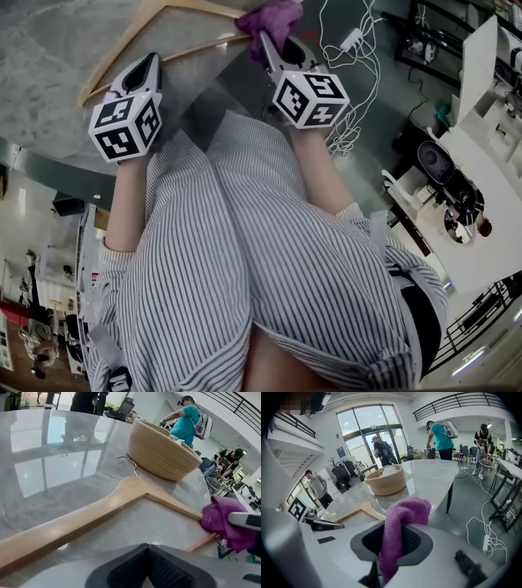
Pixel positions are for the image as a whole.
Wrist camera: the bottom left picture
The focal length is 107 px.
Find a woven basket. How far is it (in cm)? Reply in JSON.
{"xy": [160, 452], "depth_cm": 22.7}
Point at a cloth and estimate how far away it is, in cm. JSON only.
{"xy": [225, 520], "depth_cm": 19.4}
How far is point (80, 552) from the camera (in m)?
0.086
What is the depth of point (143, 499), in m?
0.174
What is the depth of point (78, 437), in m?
0.223
